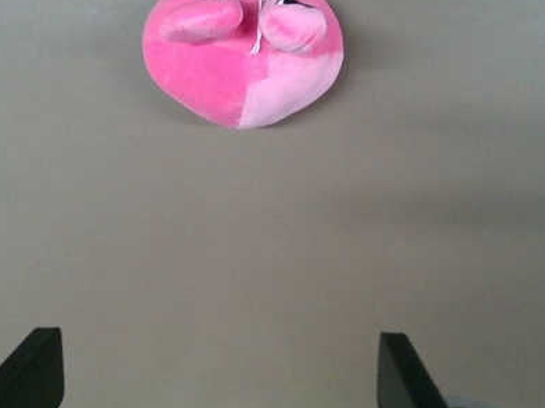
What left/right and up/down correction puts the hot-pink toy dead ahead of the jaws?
right: 0.0 inches, then up: 5.2 inches
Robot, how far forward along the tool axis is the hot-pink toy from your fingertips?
10.6 inches
